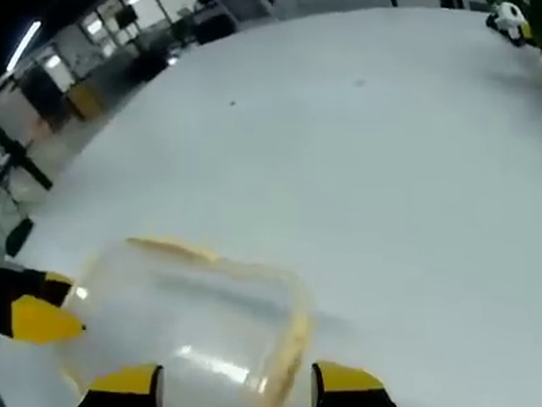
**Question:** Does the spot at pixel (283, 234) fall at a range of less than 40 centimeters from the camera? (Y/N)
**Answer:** Y

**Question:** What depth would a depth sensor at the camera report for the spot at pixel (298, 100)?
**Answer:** Approximately 41.3 centimeters

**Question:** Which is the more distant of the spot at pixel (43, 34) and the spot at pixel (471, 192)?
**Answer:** The spot at pixel (43, 34)

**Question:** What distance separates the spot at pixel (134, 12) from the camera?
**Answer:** Approximately 355.1 centimeters

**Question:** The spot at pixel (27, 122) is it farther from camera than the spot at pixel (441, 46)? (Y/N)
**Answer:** Y

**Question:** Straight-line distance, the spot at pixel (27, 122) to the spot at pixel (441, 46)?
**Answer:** Approximately 567.8 centimeters

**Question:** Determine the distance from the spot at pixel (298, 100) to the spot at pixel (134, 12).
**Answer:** Approximately 487.6 centimeters

